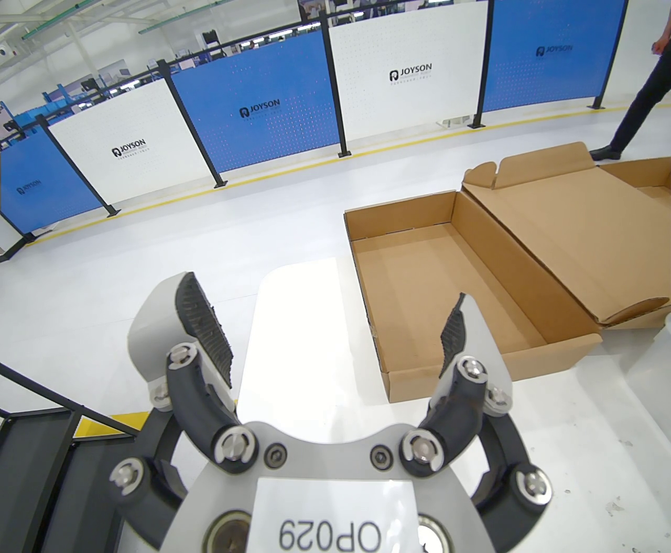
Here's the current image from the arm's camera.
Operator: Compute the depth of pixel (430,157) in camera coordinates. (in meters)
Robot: Roughly 2.237 meters from the viewpoint.
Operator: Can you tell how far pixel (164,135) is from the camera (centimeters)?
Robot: That's 233.9 centimeters.
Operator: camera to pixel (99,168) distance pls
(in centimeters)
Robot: The depth is 245.1 centimeters.
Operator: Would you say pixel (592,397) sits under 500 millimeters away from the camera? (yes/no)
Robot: Yes.
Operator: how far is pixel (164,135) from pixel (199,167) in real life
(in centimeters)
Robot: Somewhere around 40.4 centimeters.
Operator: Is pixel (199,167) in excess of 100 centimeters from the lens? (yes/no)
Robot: Yes.
